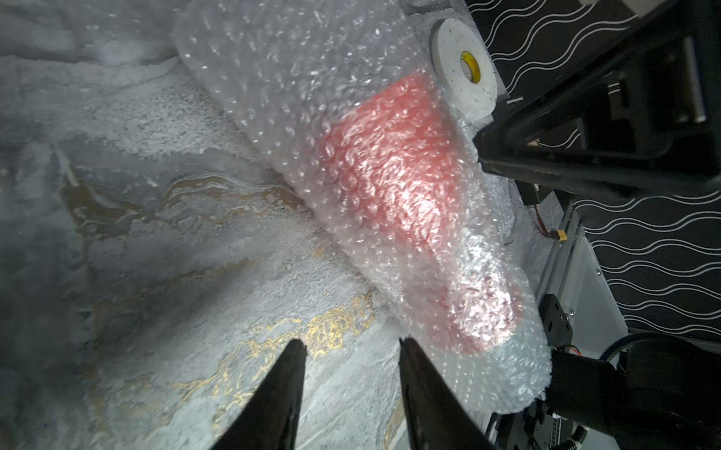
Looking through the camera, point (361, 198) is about 138 mm away.
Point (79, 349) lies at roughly 114 mm from the camera.
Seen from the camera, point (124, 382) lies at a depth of 120 mm.
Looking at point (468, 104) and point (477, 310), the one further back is point (468, 104).
